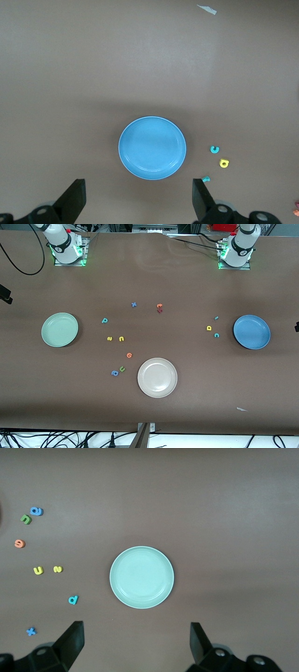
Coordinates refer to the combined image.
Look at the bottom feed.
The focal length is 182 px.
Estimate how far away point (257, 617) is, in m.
0.595
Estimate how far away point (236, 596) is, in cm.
58.7
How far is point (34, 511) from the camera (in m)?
0.558
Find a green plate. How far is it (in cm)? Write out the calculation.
Location: (141, 577)
Opposite edges: (109, 577), (174, 577)
Size in pixels = 174 - 109 = 65 px
Real size ≈ 20.0 cm
Depth = focal length · real size / size in pixels = 182 · 20.0 / 65 = 56.0 cm
